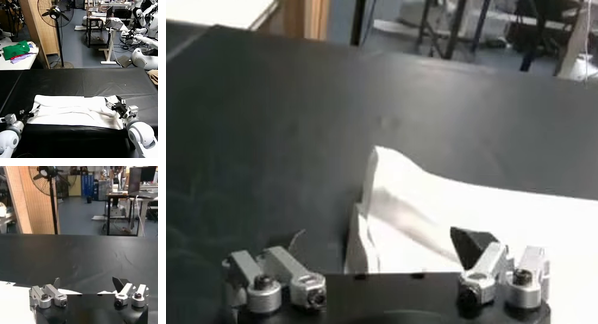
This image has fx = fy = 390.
What is the depth value of the surface at x=509, y=6? Don't use digits. four hundred centimetres
Please determine whether the surface at x=531, y=169 is closer to the camera than the surface at x=528, y=135. True or false? true
From where this photo was taken, how far away is the surface at x=185, y=81? Don't use digits. thirty-nine centimetres
how far between the surface at x=185, y=81 and the surface at x=246, y=240
Don't use digits. twenty-three centimetres
The surface at x=448, y=69 closer than 30 centimetres to the lens? True or false? false
depth check: the surface at x=592, y=180 vs the surface at x=246, y=240, which is farther the surface at x=592, y=180
Any idea how far the surface at x=509, y=6 is from the surface at x=592, y=180? Don't use digits. four hundred twelve centimetres
how far away is the surface at x=531, y=169 from the surface at x=448, y=69
Don't use digits. twenty-three centimetres
